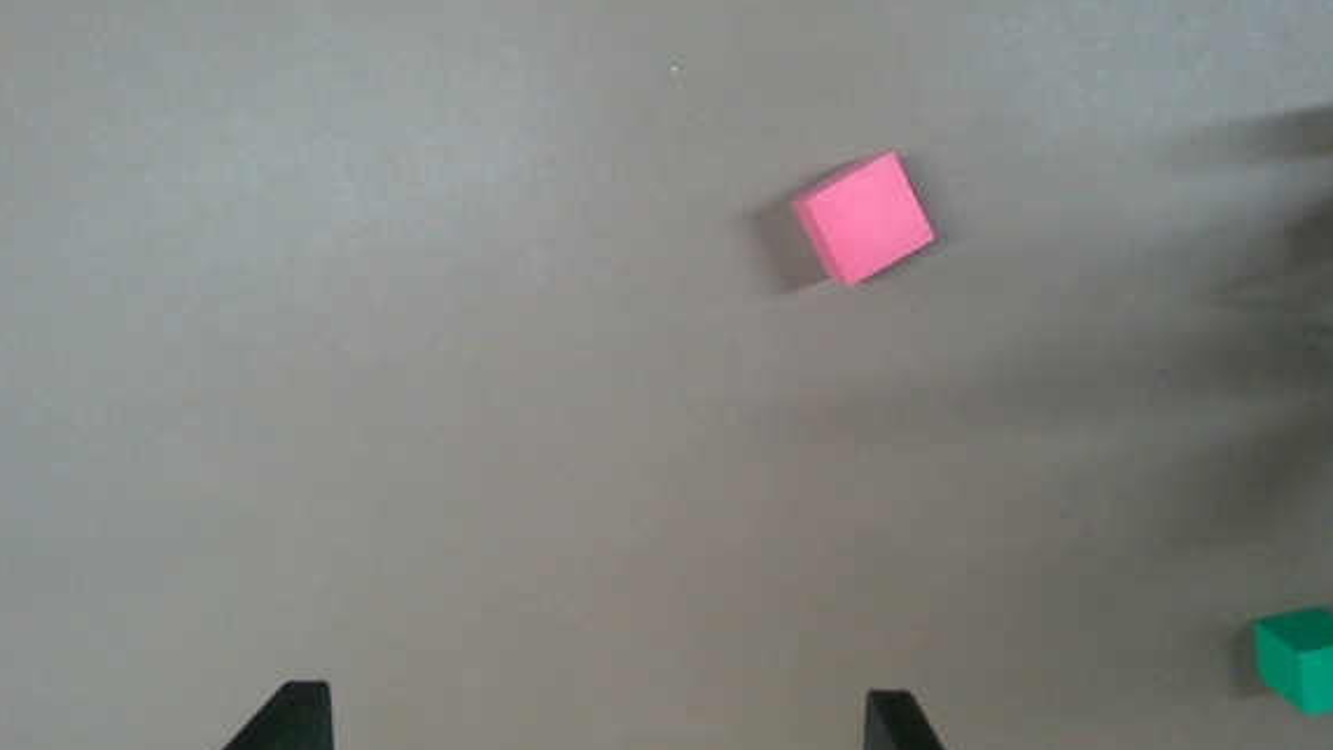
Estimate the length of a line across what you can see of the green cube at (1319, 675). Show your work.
True size ≈ 6.9 cm
Opposite edges: (1308, 611), (1325, 710)
Size in pixels = √((1325 - 1308)² + (710 - 611)²) = 100 px
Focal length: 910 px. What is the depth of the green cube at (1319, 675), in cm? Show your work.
Depth = focal length × true size / size in pixels = 910 × 6.9 / 100 = 62.8 cm
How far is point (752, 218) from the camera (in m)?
0.60
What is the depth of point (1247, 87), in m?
0.58
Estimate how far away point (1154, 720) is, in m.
0.68
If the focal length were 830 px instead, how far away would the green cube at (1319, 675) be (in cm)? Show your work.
Depth = focal length × true size / size in pixels = 830 × 6.9 / 100 = 57.3 cm
